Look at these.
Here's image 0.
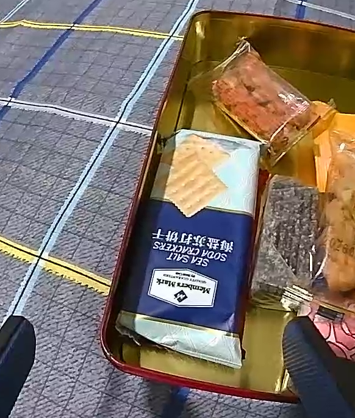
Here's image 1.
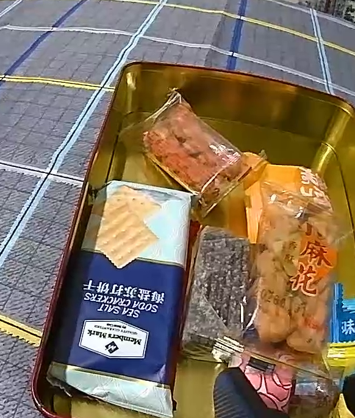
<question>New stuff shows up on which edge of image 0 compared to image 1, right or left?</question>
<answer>left</answer>
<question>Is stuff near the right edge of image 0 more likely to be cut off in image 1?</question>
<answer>no</answer>
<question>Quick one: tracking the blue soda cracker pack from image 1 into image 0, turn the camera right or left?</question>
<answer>right</answer>
